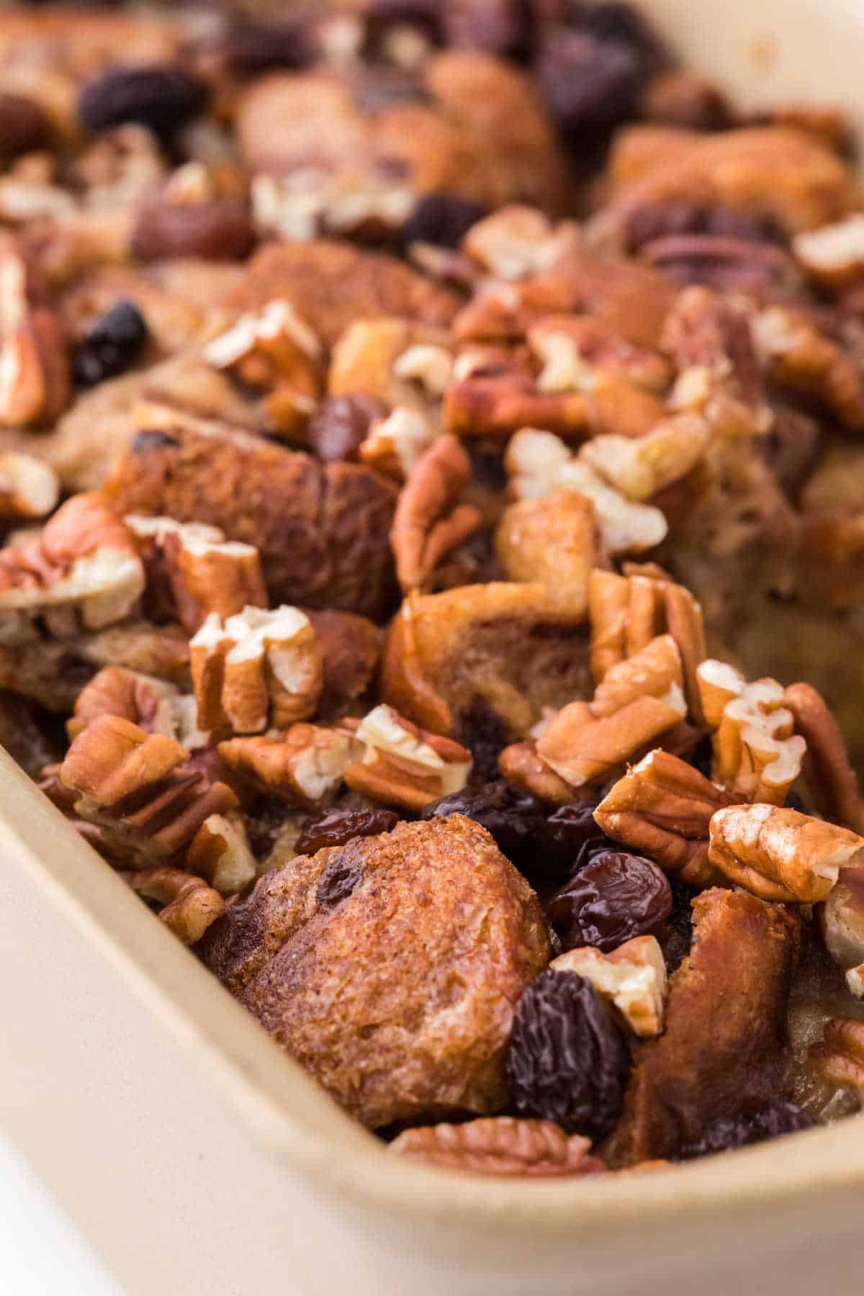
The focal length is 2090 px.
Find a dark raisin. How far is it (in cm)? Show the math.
Pixel: (567, 1056)
Edges: (547, 972), (588, 1137)
Apparent span = sqrt((588 - 547)**2 + (1137 - 972)**2) = 170 px
Physical span ~ 1.5 cm
Distance = focal length * physical span / apparent span = 2090 * 1.5 / 170 = 18.4 cm
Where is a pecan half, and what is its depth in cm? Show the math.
Pixel: (499, 1147)
Edges: (393, 1142), (600, 1160)
Apparent span = sqrt((600 - 393)**2 + (1160 - 1142)**2) = 208 px
Physical span ~ 1.8 cm
Distance = focal length * physical span / apparent span = 2090 * 1.8 / 208 = 18.1 cm
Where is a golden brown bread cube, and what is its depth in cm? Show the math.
Pixel: (392, 965)
Edges: (202, 945), (531, 978)
Apparent span = sqrt((531 - 202)**2 + (978 - 945)**2) = 331 px
Physical span ~ 3.1 cm
Distance = focal length * physical span / apparent span = 2090 * 3.1 / 331 = 19.6 cm
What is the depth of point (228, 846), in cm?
21.3
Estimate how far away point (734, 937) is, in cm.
19.8
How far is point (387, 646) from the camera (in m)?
0.233
